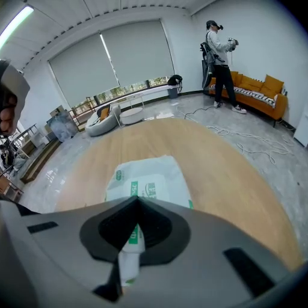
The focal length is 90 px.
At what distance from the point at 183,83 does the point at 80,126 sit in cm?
362.2

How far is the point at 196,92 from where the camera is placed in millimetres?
2728

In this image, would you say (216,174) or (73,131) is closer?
(216,174)

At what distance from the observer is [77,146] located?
1.545 metres

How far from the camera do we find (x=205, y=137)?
25.1 cm

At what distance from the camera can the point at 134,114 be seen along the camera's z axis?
1446mm

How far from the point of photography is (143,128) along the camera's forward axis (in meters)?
0.347

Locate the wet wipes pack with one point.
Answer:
(147, 177)

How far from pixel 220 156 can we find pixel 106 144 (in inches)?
14.29

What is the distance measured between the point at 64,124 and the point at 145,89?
2.696 m

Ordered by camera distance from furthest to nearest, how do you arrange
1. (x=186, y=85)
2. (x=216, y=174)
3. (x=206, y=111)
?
(x=186, y=85)
(x=206, y=111)
(x=216, y=174)

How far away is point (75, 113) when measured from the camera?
2.181 meters

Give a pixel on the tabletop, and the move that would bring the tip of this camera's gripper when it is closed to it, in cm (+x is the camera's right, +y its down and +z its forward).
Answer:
(223, 157), offset (18.9, -4.5, 8.9)

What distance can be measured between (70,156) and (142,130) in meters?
1.893

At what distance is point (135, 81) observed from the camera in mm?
2230

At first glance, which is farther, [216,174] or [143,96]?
[143,96]

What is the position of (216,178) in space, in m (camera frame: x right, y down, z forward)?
(0.124, 0.048, 0.162)

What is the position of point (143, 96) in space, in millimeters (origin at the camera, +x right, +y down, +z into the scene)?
(-282, -1790, 2522)

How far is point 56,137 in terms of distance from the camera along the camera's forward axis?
193.0 centimetres
